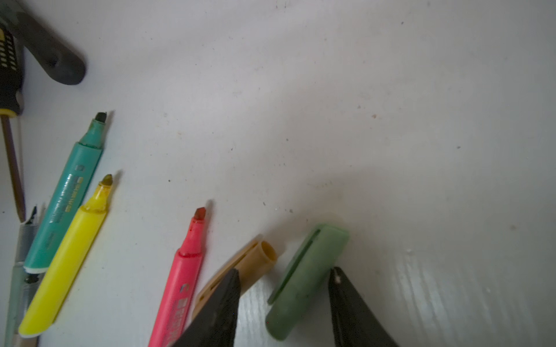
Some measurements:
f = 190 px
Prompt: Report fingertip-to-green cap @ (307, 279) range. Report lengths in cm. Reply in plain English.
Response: Close to 1.2 cm.

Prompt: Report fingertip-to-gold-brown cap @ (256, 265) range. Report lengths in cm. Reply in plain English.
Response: Close to 1.5 cm.

